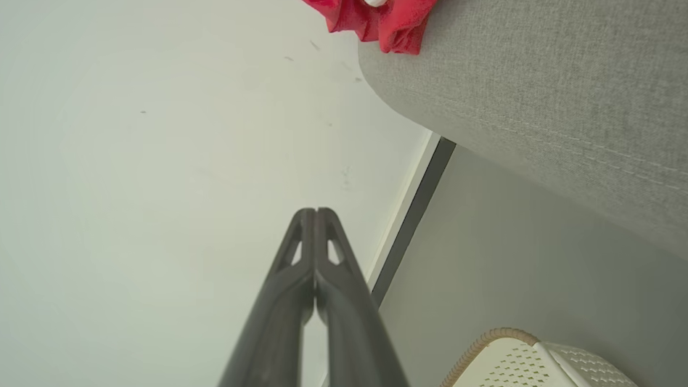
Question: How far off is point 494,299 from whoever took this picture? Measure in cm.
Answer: 59.7 centimeters

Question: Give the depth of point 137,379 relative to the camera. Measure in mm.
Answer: 813 millimeters

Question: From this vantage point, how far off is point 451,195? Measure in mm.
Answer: 734 millimeters

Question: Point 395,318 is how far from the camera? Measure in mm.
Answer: 827 millimeters

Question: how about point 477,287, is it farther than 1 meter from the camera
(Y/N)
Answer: N

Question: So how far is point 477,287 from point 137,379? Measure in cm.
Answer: 81.4 centimeters

